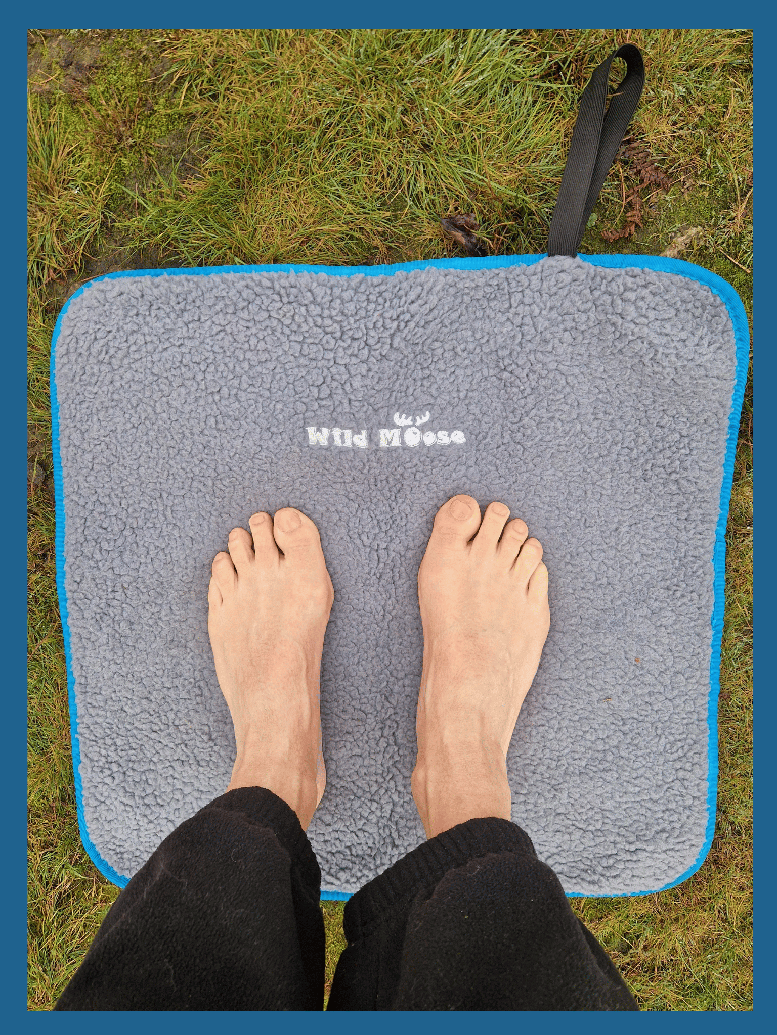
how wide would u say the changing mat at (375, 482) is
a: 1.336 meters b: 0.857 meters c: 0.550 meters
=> c
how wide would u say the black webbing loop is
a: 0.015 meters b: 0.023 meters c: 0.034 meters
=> c
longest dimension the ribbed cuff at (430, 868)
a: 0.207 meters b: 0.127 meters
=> b
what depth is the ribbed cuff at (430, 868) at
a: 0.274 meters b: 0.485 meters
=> b
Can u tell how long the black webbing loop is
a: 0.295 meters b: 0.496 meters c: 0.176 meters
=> c
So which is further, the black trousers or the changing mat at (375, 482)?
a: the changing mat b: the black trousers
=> a
